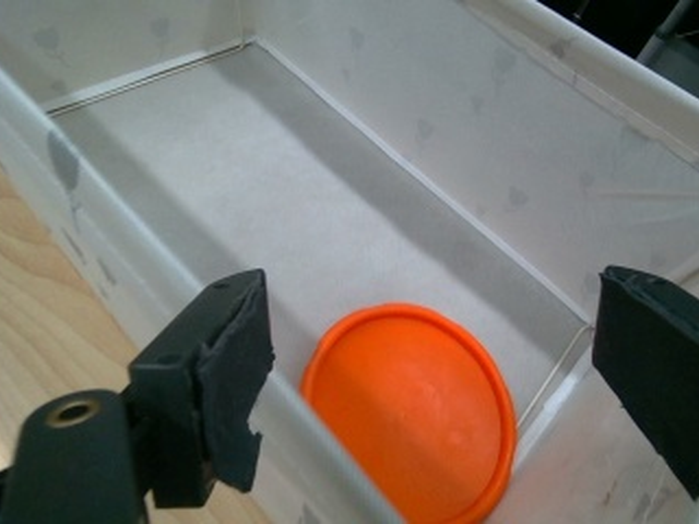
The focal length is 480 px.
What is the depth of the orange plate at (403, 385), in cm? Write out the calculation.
True span ~ 15.1 cm
Edge pixels: (348, 317), (498, 499)
Span in pixels = sqrt((498 - 348)**2 + (499 - 317)**2) = 236 px
Depth = focal length * true span / span in pixels = 480 * 15.1 / 236 = 30.7 cm
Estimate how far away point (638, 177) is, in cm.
31.2
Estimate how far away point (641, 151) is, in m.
0.30
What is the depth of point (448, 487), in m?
0.30
